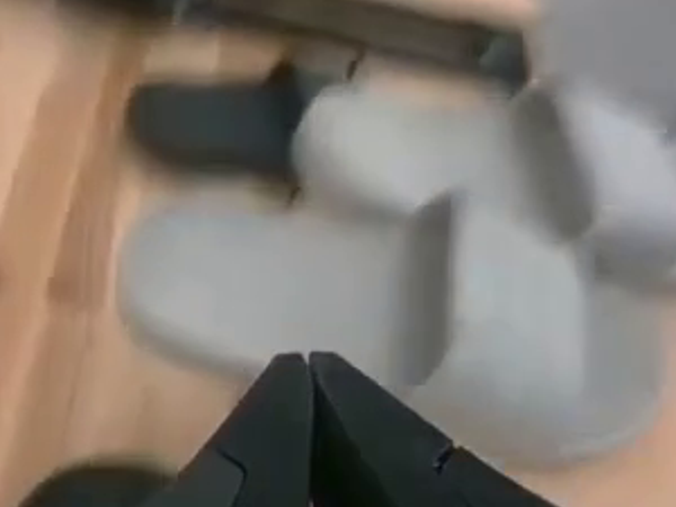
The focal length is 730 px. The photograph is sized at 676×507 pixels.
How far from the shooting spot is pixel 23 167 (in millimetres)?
504

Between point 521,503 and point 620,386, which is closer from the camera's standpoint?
point 521,503

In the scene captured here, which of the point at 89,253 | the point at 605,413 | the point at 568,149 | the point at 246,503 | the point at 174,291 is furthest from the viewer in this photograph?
the point at 89,253

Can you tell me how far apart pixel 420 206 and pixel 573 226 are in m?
0.08

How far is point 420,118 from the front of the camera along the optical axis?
0.39 m

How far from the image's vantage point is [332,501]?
8.8 cm

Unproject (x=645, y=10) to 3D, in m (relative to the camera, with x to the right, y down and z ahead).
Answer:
(0.992, -0.797, 2.541)

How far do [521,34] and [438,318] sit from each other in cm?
47.8

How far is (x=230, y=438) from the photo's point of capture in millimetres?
75

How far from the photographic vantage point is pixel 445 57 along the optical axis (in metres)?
0.69

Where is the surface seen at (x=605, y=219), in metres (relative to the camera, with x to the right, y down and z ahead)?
(0.125, -0.016, 0.367)

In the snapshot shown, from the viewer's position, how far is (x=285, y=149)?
554mm

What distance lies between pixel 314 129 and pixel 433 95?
1.082 ft

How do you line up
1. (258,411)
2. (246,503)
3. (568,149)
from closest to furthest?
(246,503) < (258,411) < (568,149)

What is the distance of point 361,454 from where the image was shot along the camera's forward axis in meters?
0.07

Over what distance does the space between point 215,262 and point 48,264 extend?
0.21 m

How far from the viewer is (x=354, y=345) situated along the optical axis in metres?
0.32

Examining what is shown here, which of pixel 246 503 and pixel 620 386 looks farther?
pixel 620 386

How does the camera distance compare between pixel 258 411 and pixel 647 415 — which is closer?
pixel 258 411

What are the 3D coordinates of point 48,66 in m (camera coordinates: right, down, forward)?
(-0.231, -0.149, 0.556)

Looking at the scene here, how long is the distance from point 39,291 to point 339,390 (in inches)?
16.53

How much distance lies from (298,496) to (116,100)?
544mm

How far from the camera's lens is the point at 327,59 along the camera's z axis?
2.152 feet
